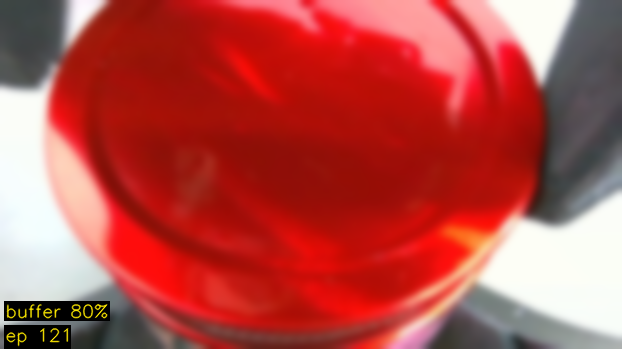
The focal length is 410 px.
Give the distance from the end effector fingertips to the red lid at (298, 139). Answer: roughly 10.0 centimetres
